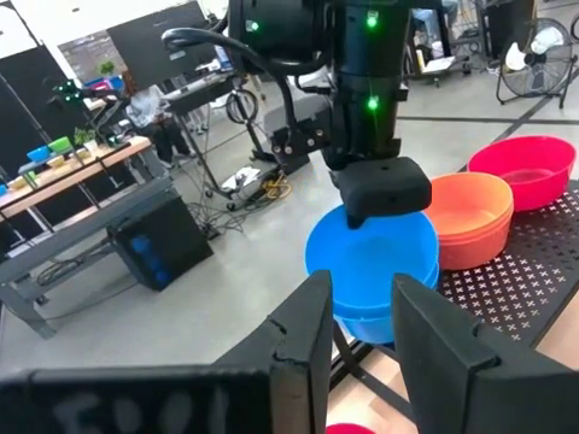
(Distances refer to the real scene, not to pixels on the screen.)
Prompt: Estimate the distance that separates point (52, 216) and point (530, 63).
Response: 4.09 m.

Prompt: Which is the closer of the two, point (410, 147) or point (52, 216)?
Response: Point (410, 147).

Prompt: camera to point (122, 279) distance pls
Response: 3.03 m.

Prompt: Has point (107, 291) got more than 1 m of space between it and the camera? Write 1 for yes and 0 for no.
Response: 1

